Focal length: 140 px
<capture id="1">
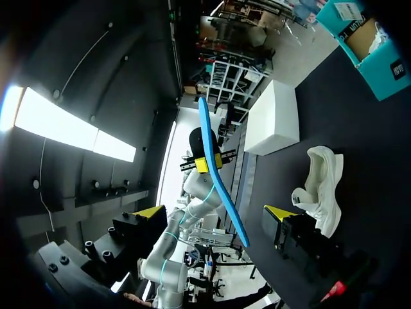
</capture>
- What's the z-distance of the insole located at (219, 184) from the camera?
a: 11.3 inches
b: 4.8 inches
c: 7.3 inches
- c
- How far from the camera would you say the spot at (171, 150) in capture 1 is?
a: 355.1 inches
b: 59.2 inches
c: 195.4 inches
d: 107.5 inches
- c
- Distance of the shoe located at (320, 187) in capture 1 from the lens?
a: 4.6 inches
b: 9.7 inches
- b
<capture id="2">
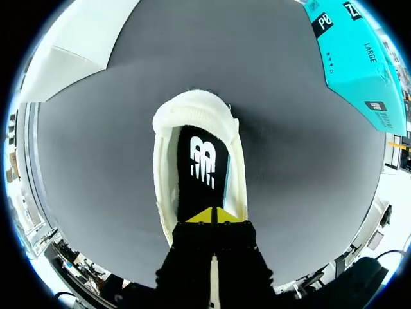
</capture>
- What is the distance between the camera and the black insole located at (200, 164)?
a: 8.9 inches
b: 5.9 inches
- b
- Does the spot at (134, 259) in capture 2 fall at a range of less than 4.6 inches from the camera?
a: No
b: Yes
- a
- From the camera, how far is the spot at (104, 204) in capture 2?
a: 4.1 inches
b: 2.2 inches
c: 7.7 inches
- c
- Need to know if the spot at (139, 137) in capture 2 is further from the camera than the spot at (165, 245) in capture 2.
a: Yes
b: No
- b
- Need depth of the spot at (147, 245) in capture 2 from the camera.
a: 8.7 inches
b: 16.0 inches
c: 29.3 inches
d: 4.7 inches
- a
